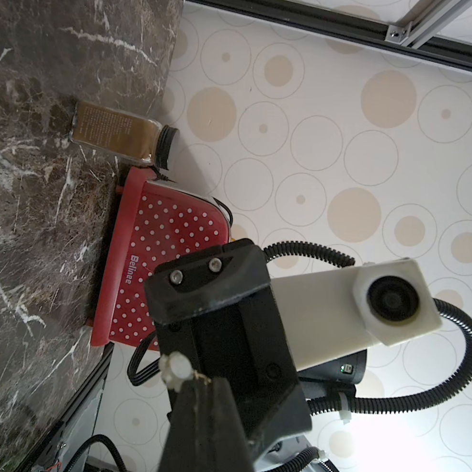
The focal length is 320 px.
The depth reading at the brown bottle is 32.1 cm.
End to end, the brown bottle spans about 10.2 cm.
